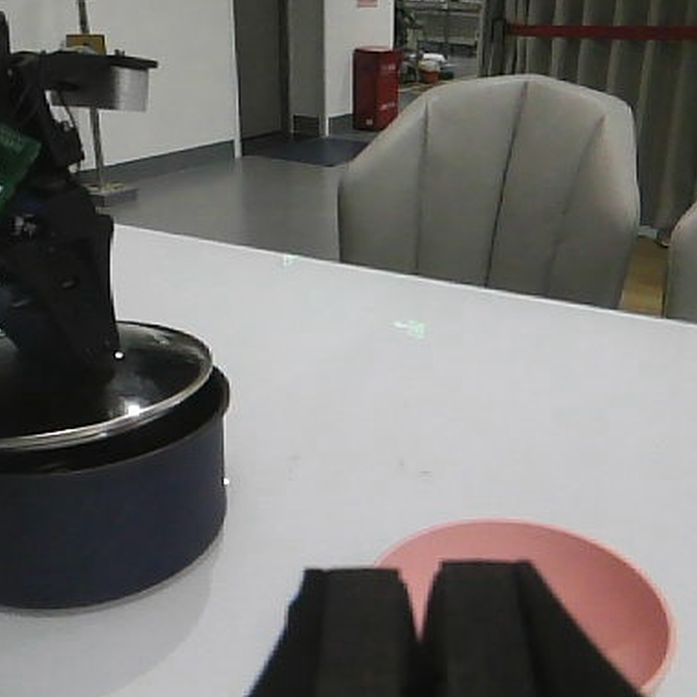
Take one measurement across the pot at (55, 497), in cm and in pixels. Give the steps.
True size ≈ 12.7 cm
Edge pixels: (22, 364), (22, 606)
Apparent size = 606 - 364 = 242 px
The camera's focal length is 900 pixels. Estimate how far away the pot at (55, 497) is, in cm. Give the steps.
Depth = focal length * true size / apparent size = 900 * 12.7 / 242 = 47.2 cm
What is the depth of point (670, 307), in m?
1.233
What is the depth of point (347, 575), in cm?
10.6
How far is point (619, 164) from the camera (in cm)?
129.8
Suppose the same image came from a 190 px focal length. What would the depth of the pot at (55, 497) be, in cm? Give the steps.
Depth = focal length * true size / apparent size = 190 * 12.7 / 242 = 10.0 cm
